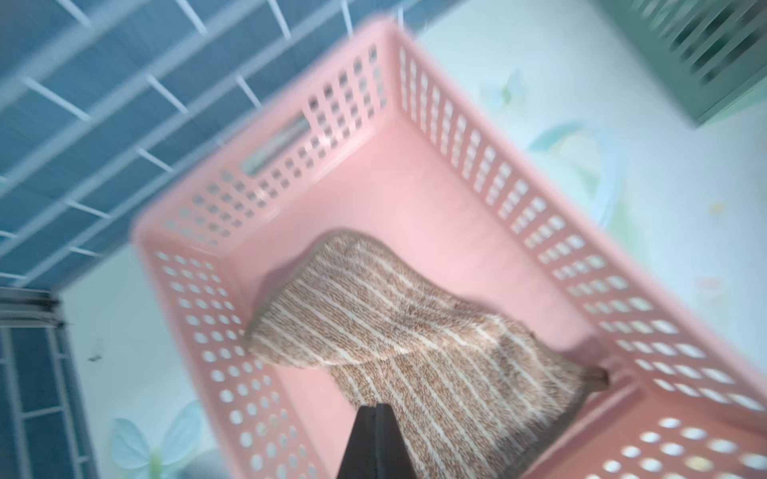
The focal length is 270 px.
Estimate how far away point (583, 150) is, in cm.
22.3
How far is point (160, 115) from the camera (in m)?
0.232
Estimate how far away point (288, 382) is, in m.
0.225
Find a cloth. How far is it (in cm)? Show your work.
Pixel: (485, 396)
Opposite edges: (279, 290), (549, 445)
Span in pixels = √((549 - 279)² + (445 - 290)²) = 311 px
True span ≈ 23.0 cm
Distance from the camera = focal length · true span / span in pixels = 270 · 23.0 / 311 = 20.0 cm
